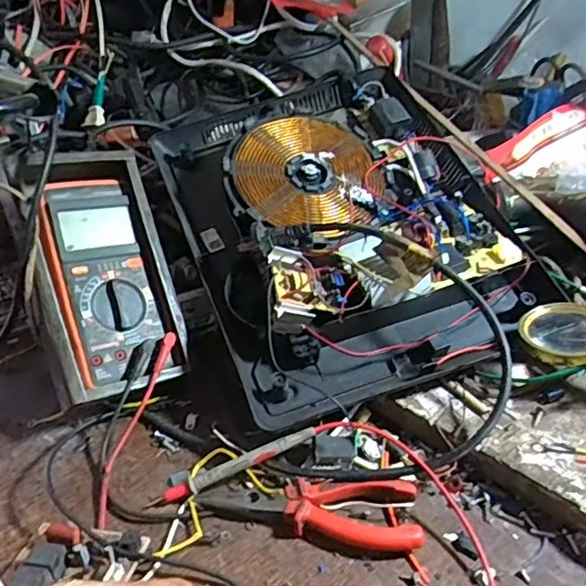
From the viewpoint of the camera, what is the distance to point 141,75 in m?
0.857

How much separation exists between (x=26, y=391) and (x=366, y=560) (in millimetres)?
327

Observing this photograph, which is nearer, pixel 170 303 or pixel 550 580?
pixel 550 580

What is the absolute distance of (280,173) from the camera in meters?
0.556

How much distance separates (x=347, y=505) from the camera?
1.305 feet

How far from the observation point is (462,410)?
0.444 metres

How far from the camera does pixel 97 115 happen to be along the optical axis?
689mm

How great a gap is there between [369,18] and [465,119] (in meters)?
0.218

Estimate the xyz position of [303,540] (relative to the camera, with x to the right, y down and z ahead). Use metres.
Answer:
(0.007, 0.162, 0.380)

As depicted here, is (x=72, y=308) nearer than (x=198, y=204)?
Yes

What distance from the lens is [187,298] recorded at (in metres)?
0.581

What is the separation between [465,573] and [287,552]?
11.1 cm

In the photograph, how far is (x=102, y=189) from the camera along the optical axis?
0.512 m

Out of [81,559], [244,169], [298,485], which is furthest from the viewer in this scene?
[244,169]

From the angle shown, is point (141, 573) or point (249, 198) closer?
point (141, 573)

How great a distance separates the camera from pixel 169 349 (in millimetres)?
478

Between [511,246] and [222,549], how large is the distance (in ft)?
1.135

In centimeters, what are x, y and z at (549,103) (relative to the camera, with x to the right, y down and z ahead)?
(35.7, -26.4, 81.3)

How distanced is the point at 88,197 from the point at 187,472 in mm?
246

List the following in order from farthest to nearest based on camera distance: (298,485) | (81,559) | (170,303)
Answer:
(170,303), (298,485), (81,559)

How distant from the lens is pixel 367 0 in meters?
0.891

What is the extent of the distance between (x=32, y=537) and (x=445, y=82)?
769mm

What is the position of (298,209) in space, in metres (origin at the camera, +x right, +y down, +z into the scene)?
(0.005, -0.078, 0.542)
